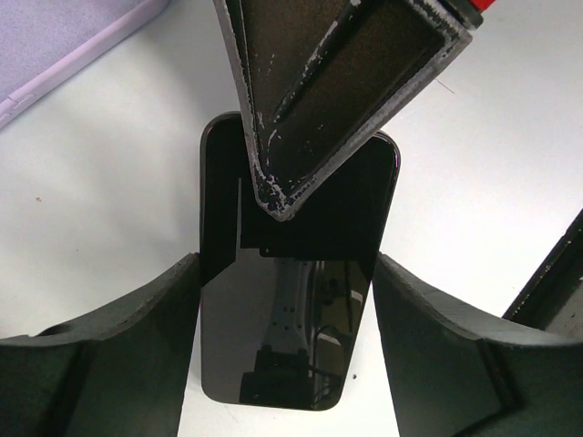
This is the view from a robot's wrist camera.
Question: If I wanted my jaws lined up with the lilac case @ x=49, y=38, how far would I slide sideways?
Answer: 11cm to the left

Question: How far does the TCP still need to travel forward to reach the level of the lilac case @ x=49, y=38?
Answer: 8cm

